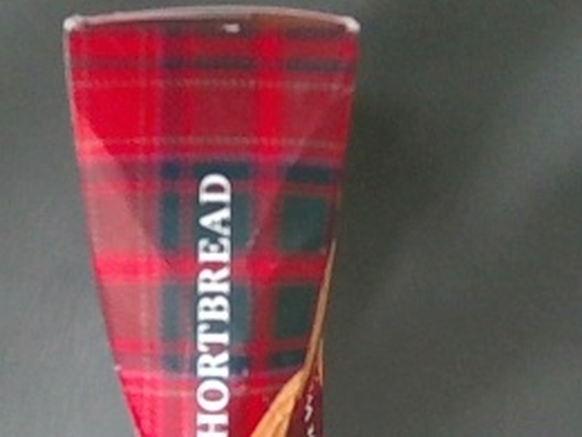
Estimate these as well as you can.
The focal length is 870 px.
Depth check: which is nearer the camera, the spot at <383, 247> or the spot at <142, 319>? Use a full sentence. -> Of the spot at <383, 247> and the spot at <142, 319>, nearest the camera position is the spot at <142, 319>.
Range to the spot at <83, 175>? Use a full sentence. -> The range from the camera to the spot at <83, 175> is 5.2 in.
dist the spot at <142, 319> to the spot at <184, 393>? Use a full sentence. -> The straight-line distance between the spot at <142, 319> and the spot at <184, 393> is 0.5 in.
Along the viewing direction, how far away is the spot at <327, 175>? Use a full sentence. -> The distance between the lens and the spot at <327, 175> is 5.1 in.
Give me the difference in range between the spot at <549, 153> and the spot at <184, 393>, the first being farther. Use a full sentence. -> The front-to-back separation from the spot at <184, 393> back to the spot at <549, 153> is 5.7 in.
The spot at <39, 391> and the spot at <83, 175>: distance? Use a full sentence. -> A string stretched from the spot at <39, 391> to the spot at <83, 175> would measure 6.3 in.
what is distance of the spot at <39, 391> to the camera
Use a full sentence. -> The distance between the lens and the spot at <39, 391> is 10.7 in.
